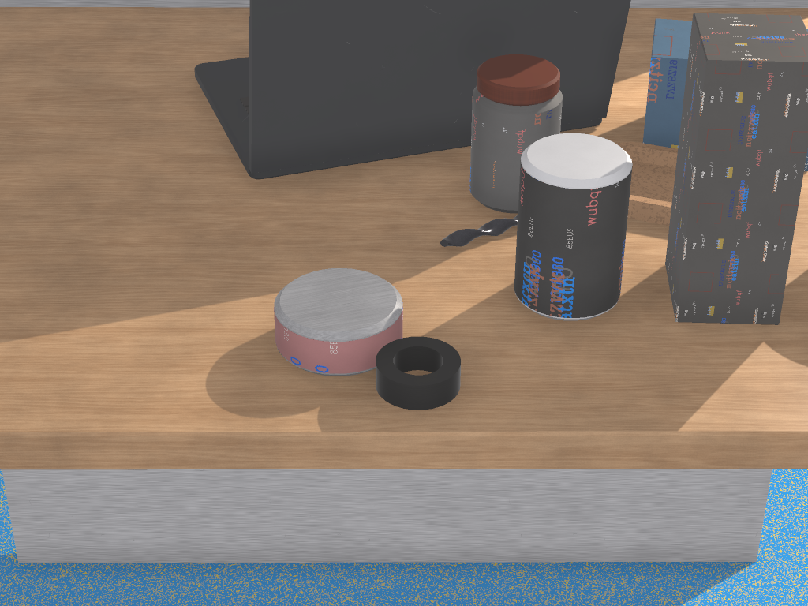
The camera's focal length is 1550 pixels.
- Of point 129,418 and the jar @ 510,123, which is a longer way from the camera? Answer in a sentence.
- Seen from the camera, of point 129,418 and the jar @ 510,123 the further one is the jar @ 510,123.
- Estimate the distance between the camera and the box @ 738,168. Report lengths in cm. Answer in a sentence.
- Measured from the camera, the box @ 738,168 is 99.6 cm away.
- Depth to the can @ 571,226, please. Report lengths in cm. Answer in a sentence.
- The depth at the can @ 571,226 is 101.9 cm.
